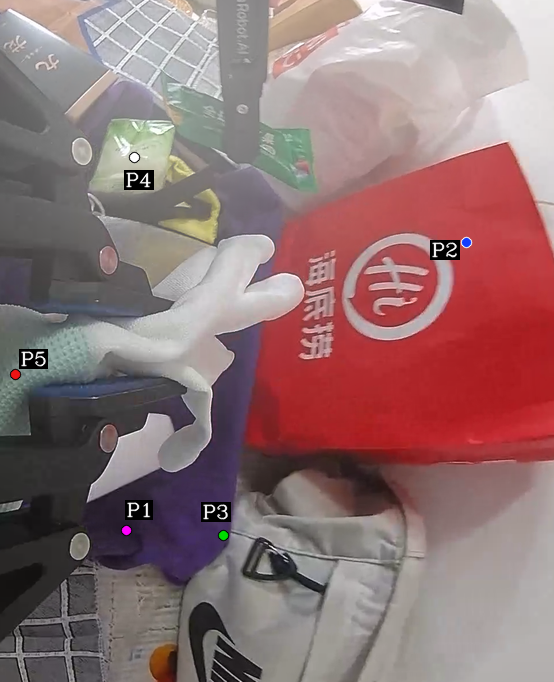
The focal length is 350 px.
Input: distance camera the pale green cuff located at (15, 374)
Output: 2.8 inches
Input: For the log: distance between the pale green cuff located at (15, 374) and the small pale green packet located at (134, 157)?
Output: 8.0 inches
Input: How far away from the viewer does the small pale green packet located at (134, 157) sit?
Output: 8.4 inches
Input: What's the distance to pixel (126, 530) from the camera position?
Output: 7.6 inches
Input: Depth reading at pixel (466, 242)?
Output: 8.3 inches
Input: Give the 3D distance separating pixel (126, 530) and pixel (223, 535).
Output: 3.0 inches
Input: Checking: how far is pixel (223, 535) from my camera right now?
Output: 9.3 inches
